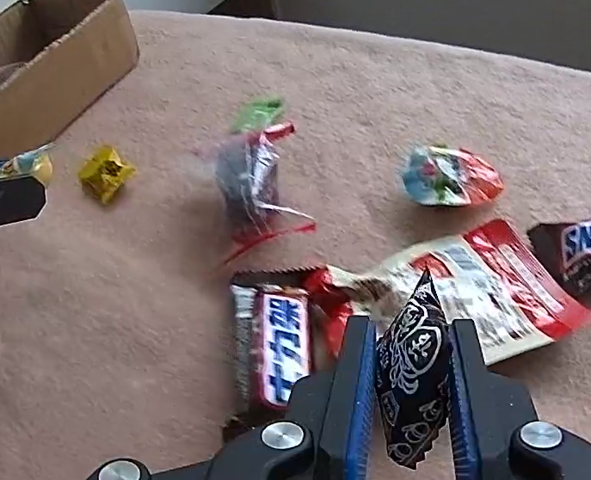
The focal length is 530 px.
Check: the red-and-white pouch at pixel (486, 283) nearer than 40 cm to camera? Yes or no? yes
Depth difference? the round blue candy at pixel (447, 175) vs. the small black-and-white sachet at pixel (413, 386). 13.2 cm
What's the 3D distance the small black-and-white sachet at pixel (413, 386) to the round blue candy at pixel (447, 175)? 15.2 cm
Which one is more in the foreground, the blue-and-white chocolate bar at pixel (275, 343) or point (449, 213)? the blue-and-white chocolate bar at pixel (275, 343)
